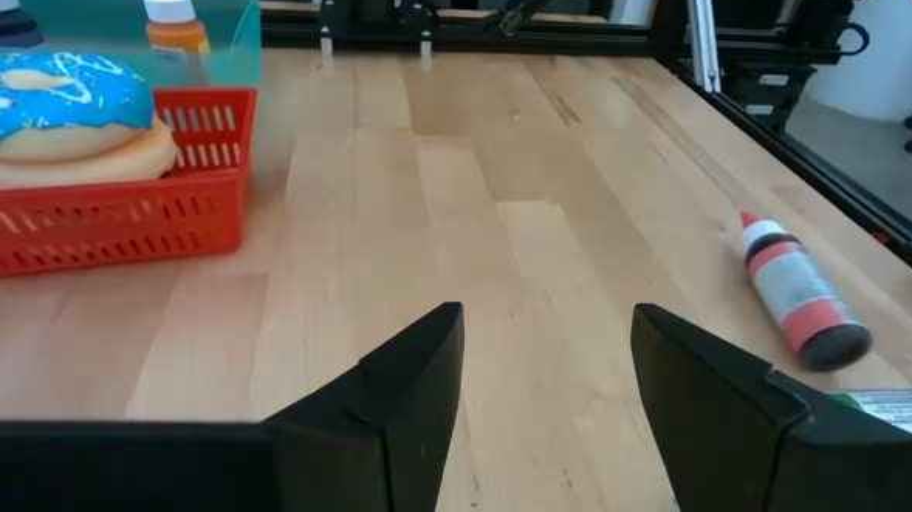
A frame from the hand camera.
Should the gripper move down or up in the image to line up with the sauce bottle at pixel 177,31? up
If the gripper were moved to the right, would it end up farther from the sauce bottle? yes
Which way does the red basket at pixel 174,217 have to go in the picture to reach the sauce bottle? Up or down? up
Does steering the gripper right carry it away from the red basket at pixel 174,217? yes
